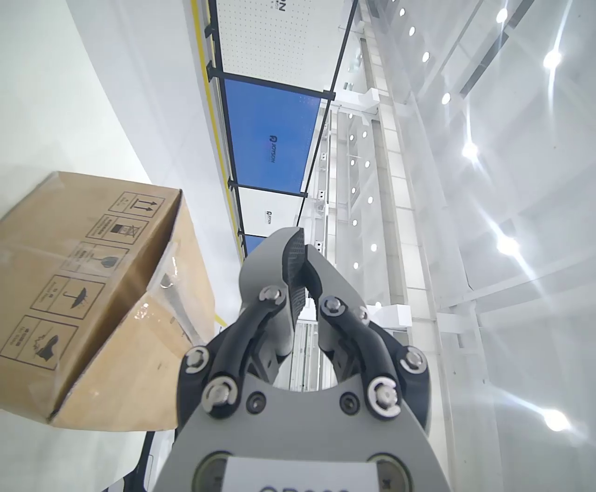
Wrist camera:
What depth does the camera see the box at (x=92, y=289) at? about 6.8 in
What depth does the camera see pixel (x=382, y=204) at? about 417.7 in
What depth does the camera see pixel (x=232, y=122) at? about 94.8 in
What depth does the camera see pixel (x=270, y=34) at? about 66.4 in
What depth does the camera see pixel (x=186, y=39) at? about 57.5 in
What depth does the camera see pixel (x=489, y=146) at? about 288.4 in
